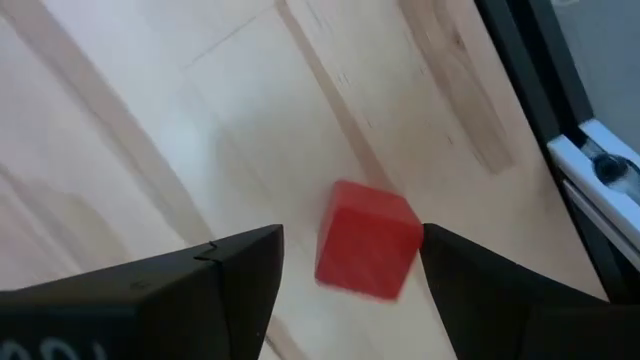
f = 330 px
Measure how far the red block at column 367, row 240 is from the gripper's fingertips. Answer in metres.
around 0.012 m
